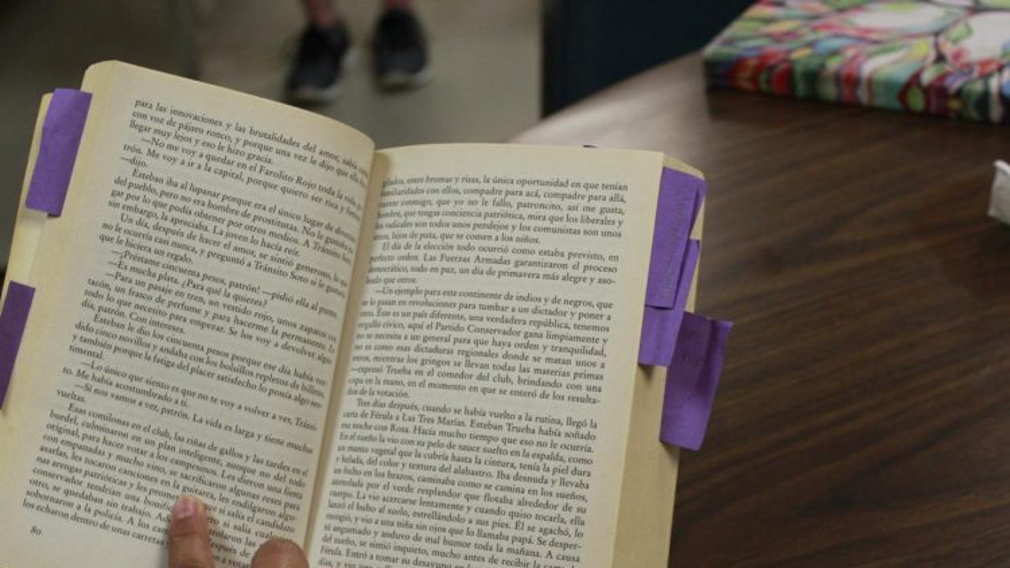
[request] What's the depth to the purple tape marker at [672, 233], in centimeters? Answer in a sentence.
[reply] Looking through the camera, the purple tape marker at [672, 233] is about 59.8 centimeters away.
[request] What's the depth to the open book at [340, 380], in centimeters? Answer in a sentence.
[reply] Looking through the camera, the open book at [340, 380] is about 60.6 centimeters away.
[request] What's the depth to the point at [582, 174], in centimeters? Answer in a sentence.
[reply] Looking through the camera, the point at [582, 174] is about 60.4 centimeters away.
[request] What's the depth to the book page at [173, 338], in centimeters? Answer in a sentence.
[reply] Looking through the camera, the book page at [173, 338] is about 59.1 centimeters away.
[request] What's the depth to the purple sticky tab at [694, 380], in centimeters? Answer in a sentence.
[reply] Looking through the camera, the purple sticky tab at [694, 380] is about 59.8 centimeters away.
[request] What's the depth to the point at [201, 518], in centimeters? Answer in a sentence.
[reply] Looking through the camera, the point at [201, 518] is about 57.5 centimeters away.
